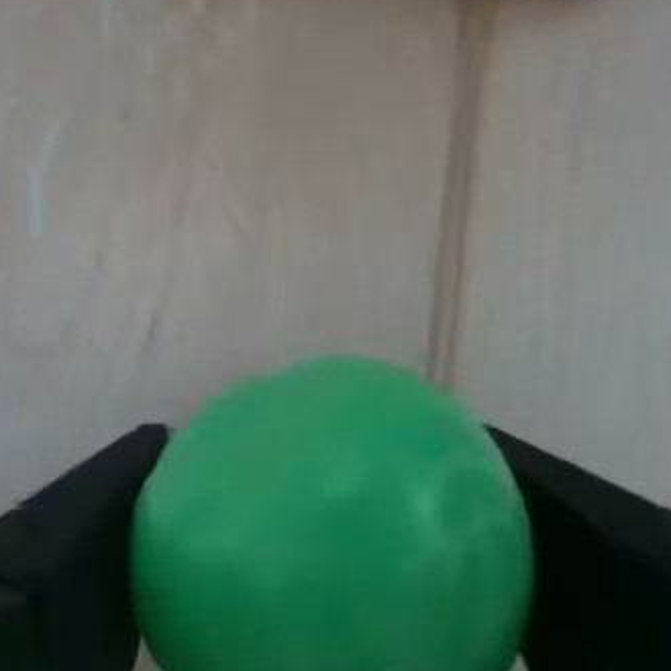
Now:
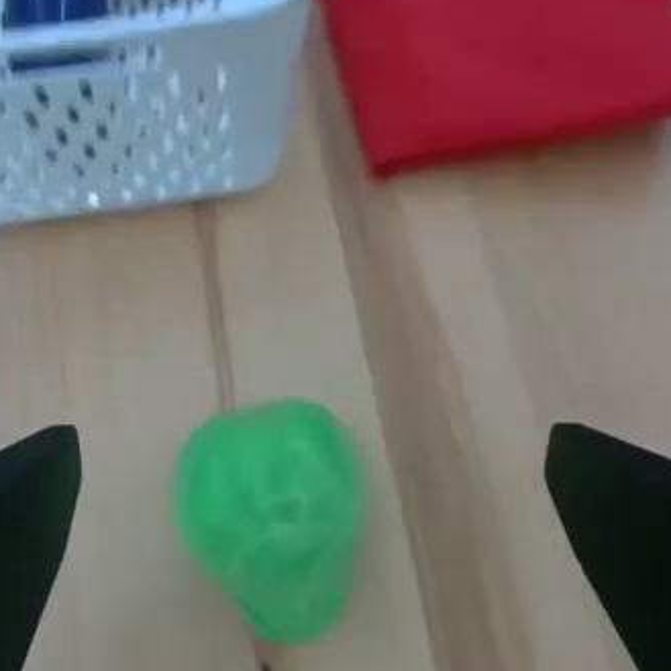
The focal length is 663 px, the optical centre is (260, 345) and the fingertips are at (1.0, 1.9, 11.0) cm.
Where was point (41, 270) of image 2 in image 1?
[185, 31]
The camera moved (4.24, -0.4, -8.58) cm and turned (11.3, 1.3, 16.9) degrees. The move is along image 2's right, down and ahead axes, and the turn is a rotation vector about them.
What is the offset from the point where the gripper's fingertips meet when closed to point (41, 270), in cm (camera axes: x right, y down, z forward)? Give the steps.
Same point in image 1: (185, 31)
Lens distortion: small
Corrected for the turn = (185, 31) rotated by (-11.3, -1.3, -16.9) degrees = (111, 211)
Parallax in x = 111 - 41 = 70 px
Pixels from centre = 111 - 260 = -149 px
Depth = (focal length * move right - pixels from centre * move ahead) / parallax = (663 * 4.24 - (-149) * (-8.58)) / 70 = (2811.12 - 1278.42) / 70 = 1532.7 / 70 = 21.9 cm
Right of the camera = (x - centre x) * depth / focal length = (41 - 260) * 21.9 / 663 = -7.2 cm
Down from the camera = (y - centre y) * depth / focal length = (270 - 345) * 21.9 / 663 = -2.5 cm
From the fingertips = (right, down, depth) - fingertips = (-7.2, -2.5, 21.9) - (1.0, 1.9, 11.0) = (-8.2, -4.4, 10.9) cm
Would the fingertips close on that exact spot? no
